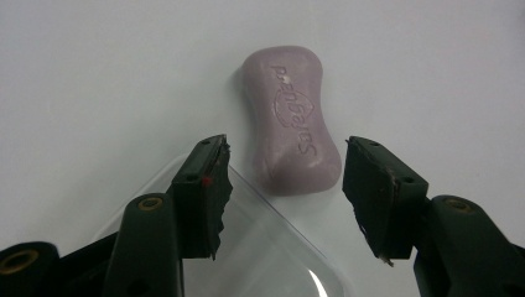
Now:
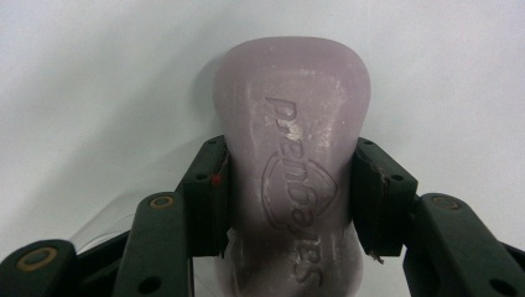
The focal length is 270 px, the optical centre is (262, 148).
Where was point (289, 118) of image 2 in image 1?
[283, 74]
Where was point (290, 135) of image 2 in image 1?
[284, 81]
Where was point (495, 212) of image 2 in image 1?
[416, 136]
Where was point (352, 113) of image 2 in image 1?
[314, 70]
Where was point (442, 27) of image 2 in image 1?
[358, 44]
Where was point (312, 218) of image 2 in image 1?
[302, 118]
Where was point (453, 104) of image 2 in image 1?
[374, 80]
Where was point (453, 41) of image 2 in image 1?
[365, 50]
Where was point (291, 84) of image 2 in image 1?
[282, 58]
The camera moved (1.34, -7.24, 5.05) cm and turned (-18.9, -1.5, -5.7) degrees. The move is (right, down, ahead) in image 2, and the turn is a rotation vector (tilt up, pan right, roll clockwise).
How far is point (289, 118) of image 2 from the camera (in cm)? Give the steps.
Match in image 1: (283, 74)
Lens distortion: small
Corrected for the turn = (283, 74) rotated by (18.9, 1.5, 5.7) degrees = (308, -32)
Parallax in y = -32 - 118 = -150 px
Pixels from centre = -32 - 148 = -180 px
Depth = (focal length * move down - pixels from centre * move ahead) / parallax = (270 * (-7.24) - (-180) * 5.05) / (-150) = (-1954.8 - (-909)) / (-150) = -1045.8 / (-150) = 7.0 cm
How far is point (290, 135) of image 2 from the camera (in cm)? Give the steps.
Match in image 1: (284, 81)
Lens distortion: small
Corrected for the turn = (284, 81) rotated by (18.9, 1.5, 5.7) degrees = (308, -23)
Parallax in y = -23 - 135 = -158 px
Pixels from centre = -23 - 148 = -171 px
Depth = (focal length * move down - pixels from centre * move ahead) / parallax = (270 * (-7.24) - (-171) * 5.05) / (-158) = (-1954.8 - (-863.55)) / (-158) = -1091.25 / (-158) = 6.9 cm
